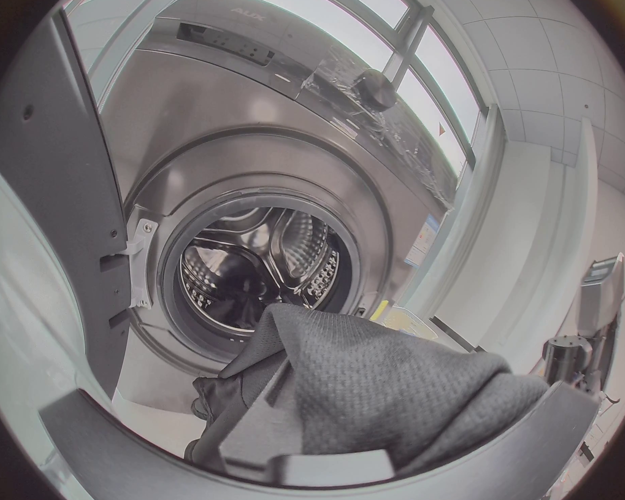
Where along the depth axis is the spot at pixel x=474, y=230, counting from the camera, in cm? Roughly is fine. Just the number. 158
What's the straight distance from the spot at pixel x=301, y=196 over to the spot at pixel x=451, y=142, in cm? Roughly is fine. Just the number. 36
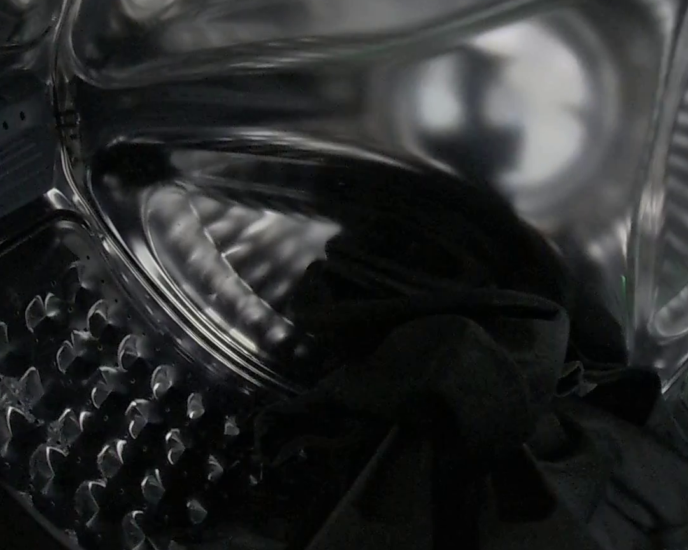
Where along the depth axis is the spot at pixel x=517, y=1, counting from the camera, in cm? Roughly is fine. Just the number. 8
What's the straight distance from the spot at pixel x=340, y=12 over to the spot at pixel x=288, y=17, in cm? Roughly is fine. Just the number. 2
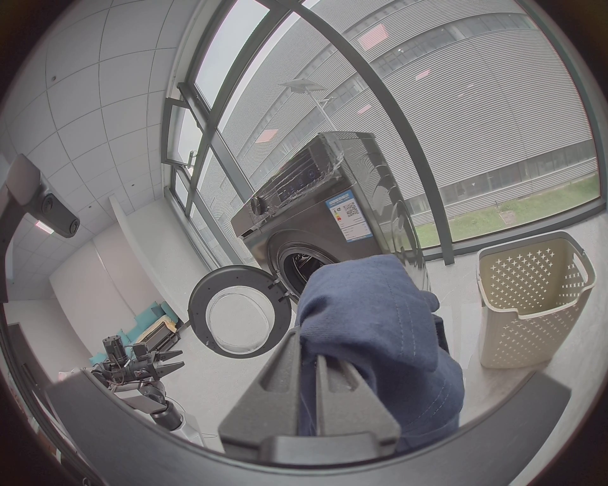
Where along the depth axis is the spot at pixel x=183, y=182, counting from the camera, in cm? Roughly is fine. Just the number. 252
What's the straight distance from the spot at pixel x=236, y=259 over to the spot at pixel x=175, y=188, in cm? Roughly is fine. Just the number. 248
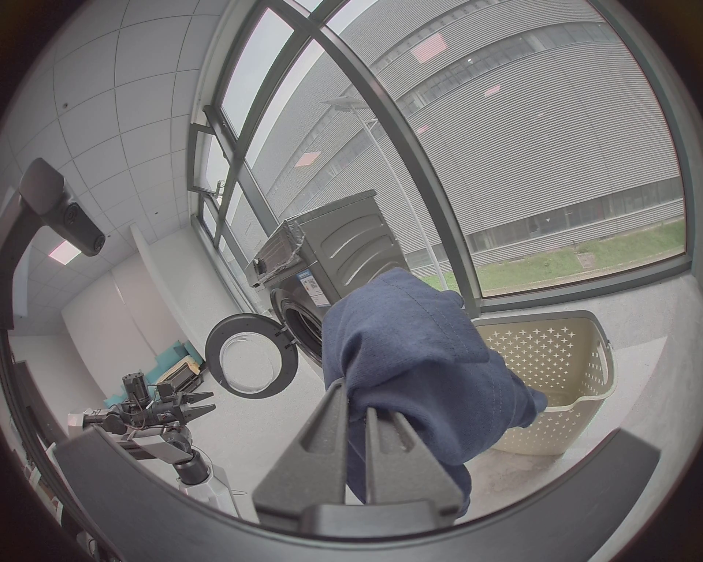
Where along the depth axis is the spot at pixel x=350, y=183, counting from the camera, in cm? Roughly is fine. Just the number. 111
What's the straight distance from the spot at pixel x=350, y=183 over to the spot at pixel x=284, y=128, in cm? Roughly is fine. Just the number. 76
